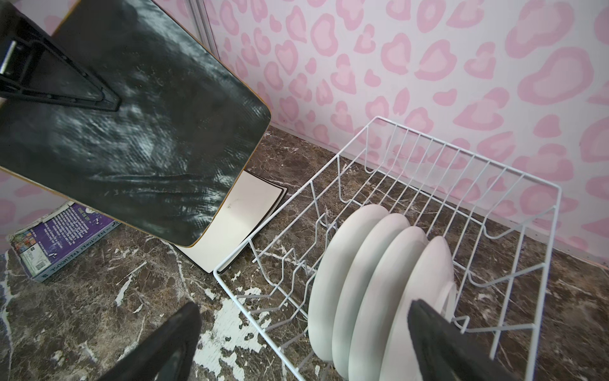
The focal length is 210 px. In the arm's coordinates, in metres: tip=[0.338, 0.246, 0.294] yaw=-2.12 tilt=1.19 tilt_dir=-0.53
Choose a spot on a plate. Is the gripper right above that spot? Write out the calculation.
Plate: pixel (350, 236)
Going straight down, the gripper lands at: (310, 366)
Gap right in the picture: about 0.047 m
Gap up in the picture: about 0.092 m
Picture right, in the arm's axes = (cos(yaw), sin(yaw)) = (cos(-2.12), sin(-2.12)) = (-0.522, -0.853)
Picture up, in the arm's axes = (-sin(yaw), cos(yaw)) = (0.853, -0.522)
Move = gap right * picture right + gap up * picture up = 0.047 * (-0.522, -0.853) + 0.092 * (0.853, -0.522) = (0.054, -0.088) m
Target = tip + move = (0.338, 0.246) + (0.054, -0.088) = (0.392, 0.158) m
Distance to move = sqrt(0.054^2 + (-0.088)^2) = 0.103 m
Lined up (within 0.02 m)? 0.103 >= 0.02, so no
